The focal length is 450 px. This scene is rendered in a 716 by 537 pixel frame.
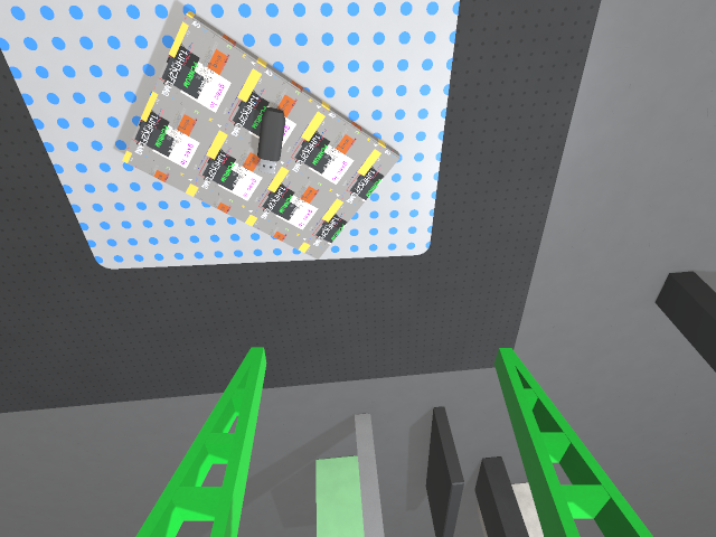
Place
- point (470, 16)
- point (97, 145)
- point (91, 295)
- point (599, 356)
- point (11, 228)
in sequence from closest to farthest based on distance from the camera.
point (470, 16) → point (97, 145) → point (11, 228) → point (91, 295) → point (599, 356)

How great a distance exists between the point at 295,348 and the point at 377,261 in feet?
0.48

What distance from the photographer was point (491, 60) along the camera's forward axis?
13.12 inches

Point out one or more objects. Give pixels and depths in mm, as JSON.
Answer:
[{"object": "USB stick", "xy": [271, 139], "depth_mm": 335}, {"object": "book", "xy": [222, 138], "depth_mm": 342}]

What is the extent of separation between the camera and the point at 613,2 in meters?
0.89

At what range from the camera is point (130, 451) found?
1711mm

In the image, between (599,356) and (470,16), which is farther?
(599,356)

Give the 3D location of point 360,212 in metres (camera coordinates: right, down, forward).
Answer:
(0.002, -0.050, 0.403)

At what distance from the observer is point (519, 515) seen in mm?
1756

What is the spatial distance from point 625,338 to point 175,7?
1.65m

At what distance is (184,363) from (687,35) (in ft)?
3.73

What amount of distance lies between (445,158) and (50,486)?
2169 millimetres

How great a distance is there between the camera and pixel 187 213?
0.39 meters

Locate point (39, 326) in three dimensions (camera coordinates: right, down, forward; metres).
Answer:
(-0.322, 0.058, 0.459)

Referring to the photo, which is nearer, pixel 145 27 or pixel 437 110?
pixel 145 27

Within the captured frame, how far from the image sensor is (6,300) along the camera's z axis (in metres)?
0.43

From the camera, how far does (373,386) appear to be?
5.184ft

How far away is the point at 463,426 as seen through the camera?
1783mm
